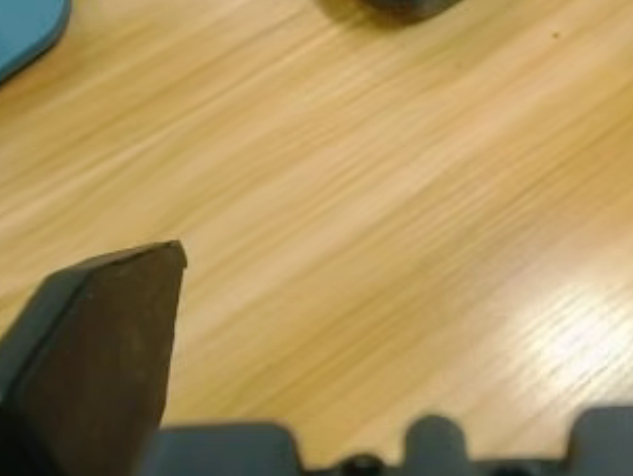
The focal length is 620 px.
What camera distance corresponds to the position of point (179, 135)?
12.22 inches

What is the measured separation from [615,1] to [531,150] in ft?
0.343

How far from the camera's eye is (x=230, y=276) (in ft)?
0.941

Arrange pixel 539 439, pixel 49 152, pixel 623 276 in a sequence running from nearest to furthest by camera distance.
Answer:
pixel 539 439 → pixel 623 276 → pixel 49 152

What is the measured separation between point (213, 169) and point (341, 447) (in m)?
0.140

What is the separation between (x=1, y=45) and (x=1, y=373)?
28.9 cm

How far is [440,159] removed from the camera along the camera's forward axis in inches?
11.85

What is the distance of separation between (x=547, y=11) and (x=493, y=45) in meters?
0.038

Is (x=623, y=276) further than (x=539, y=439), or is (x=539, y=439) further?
(x=623, y=276)

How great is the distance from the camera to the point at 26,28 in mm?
329

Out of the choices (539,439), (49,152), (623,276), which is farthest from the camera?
(49,152)

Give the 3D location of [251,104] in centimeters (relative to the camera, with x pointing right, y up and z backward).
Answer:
(-3.0, 6.3, -31.4)

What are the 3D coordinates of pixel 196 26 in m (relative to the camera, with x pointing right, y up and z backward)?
(-0.057, 0.103, -0.329)

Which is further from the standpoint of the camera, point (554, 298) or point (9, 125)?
point (9, 125)

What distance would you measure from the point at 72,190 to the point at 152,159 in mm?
37

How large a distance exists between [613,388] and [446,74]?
0.567 feet

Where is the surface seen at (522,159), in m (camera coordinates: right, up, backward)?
(0.101, 0.039, -0.299)

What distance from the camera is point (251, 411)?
26.7cm

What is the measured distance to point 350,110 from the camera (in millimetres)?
311

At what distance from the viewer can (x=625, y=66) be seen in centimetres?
31.3

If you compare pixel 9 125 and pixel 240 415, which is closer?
pixel 240 415

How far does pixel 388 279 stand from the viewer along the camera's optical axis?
28.3 cm

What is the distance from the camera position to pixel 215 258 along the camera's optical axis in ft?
0.952
